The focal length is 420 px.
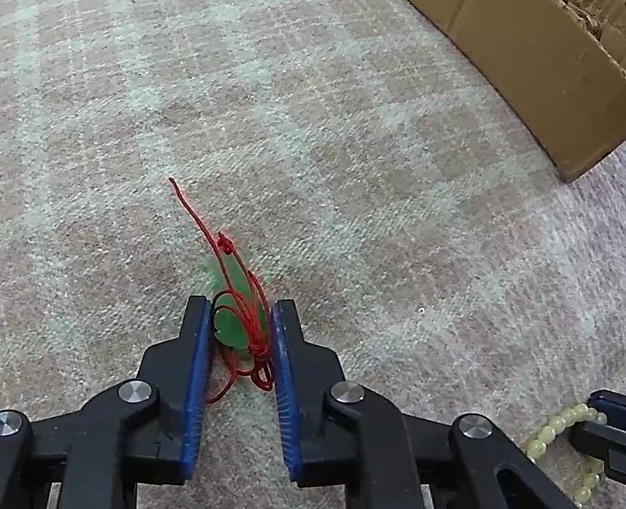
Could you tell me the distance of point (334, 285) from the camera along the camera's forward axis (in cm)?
14.0

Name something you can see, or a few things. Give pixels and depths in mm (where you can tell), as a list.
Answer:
- plaid blanket (32,113): 132 mm
- red cord (257,340)
- bracelet (553,433)

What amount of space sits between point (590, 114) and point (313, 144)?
0.13 metres

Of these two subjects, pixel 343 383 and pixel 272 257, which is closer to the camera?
pixel 343 383

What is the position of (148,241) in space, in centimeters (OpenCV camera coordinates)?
(-5.3, -0.4, 12.9)

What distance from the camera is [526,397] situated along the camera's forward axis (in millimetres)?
144

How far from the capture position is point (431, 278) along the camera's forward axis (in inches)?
5.89

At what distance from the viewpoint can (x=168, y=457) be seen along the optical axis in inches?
2.60

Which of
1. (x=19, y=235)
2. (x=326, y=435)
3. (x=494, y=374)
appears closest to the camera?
(x=326, y=435)

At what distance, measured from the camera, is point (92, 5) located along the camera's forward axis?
0.16 metres

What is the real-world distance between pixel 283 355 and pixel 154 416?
0.03 meters

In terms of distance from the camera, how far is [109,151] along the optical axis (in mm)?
135

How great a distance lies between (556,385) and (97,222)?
186mm

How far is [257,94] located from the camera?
158 mm

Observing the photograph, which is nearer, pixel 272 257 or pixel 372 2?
pixel 272 257

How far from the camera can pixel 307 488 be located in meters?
0.12

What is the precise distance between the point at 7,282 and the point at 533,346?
19.4 cm

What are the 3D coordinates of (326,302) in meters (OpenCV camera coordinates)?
(0.004, 0.016, 0.137)
